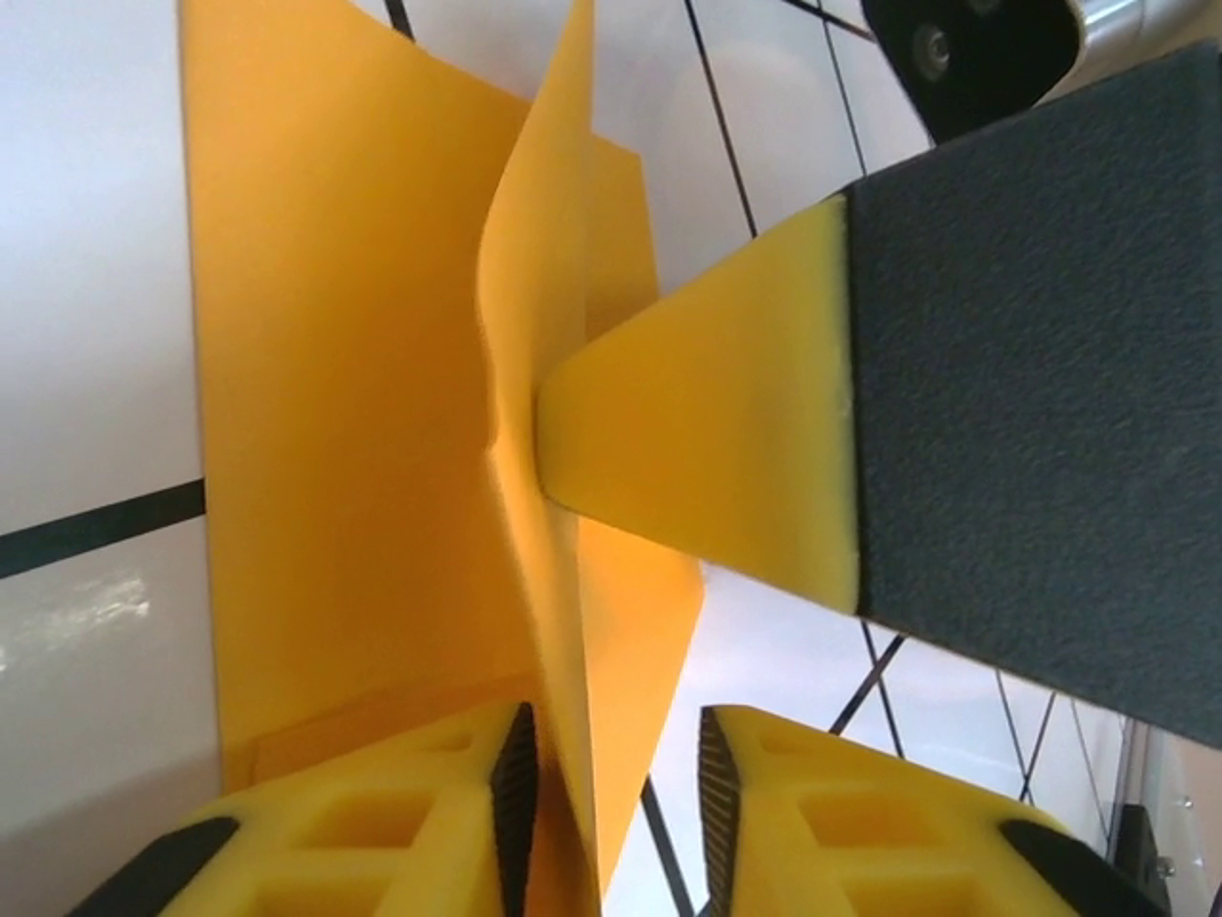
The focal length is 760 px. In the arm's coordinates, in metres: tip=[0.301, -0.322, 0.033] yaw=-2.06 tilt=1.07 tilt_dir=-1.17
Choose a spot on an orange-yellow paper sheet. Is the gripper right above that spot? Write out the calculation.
Orange-yellow paper sheet: pixel (401, 583)
Going straight down, the gripper lands at: (487, 731)
Offset right in the picture ≈ -0.017 m
Offset up in the picture ≈ 0.021 m
Picture right, in the arm's axes = (cos(yaw), sin(yaw)) = (cos(-2.06), sin(-2.06)) = (-0.470, -0.883)
Picture up, in the arm's axes = (-sin(yaw), cos(yaw)) = (0.883, -0.470)
Move = offset right × picture right + offset up × picture up = -0.017 × (-0.470, -0.883) + 0.021 × (0.883, -0.470) = (0.027, 0.005) m
Goal = tip + move = (0.301, -0.322) + (0.027, 0.005) = (0.328, -0.317) m
Length of the move = √(0.027² + 0.005²) = 0.027 m
Lined up (within 0.02 m)? 0.027 ≥ 0.02, so no
